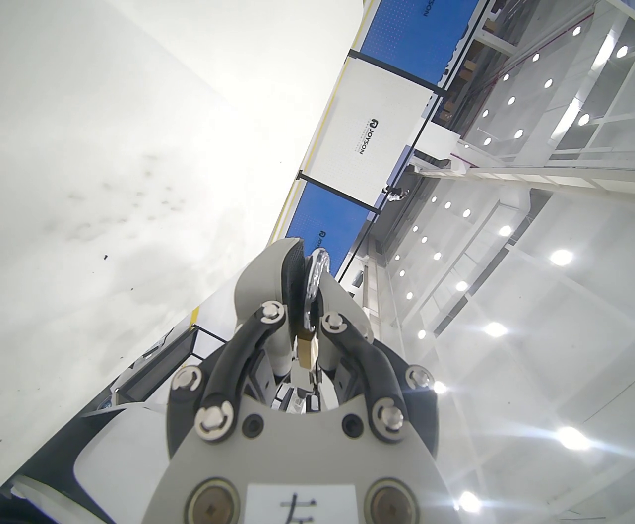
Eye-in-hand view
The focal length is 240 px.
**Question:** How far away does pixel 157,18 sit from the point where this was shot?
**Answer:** About 12.8 centimetres

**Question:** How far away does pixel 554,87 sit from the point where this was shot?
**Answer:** About 552.5 centimetres

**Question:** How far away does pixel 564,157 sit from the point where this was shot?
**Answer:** About 520.7 centimetres

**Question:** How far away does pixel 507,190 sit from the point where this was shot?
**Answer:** About 725.2 centimetres

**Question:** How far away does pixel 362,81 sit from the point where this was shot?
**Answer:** About 266.7 centimetres

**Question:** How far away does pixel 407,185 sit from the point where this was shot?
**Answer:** About 1026.4 centimetres

